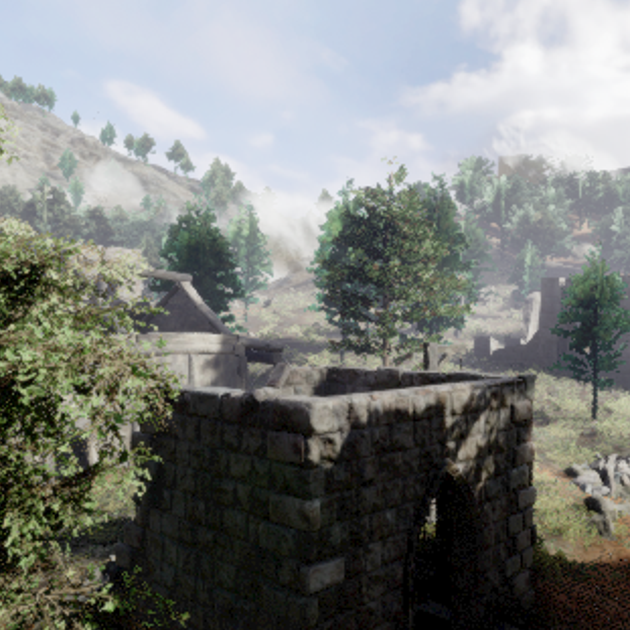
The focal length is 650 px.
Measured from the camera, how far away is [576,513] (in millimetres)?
16451

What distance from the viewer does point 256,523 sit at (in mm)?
9238

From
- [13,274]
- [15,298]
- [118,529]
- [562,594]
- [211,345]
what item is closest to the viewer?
[13,274]

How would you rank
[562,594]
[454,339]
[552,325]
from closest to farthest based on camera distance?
[562,594]
[552,325]
[454,339]

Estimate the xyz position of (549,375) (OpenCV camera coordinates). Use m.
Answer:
(14.21, 3.72, 37.54)

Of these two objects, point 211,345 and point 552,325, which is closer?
point 211,345

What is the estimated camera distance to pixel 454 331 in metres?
51.5

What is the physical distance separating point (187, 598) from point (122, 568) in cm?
209

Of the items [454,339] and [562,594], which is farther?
[454,339]

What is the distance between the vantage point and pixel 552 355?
4038 cm

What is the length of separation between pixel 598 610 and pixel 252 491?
330 inches

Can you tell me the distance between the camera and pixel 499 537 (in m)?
11.5

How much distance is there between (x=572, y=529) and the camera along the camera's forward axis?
629 inches

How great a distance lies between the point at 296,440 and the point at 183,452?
285cm

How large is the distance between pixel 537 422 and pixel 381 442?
21.8m

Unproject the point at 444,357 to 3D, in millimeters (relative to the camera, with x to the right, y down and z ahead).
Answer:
(3643, 1211, 17707)

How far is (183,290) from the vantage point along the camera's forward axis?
31234 millimetres

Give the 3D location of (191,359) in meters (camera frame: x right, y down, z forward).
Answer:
(-4.77, 1.82, 26.52)

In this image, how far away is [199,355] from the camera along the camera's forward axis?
1059 inches

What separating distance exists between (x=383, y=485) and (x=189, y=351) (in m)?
18.1

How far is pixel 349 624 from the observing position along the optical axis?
892cm

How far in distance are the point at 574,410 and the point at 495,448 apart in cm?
2181

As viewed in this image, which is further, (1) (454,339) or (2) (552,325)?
(1) (454,339)
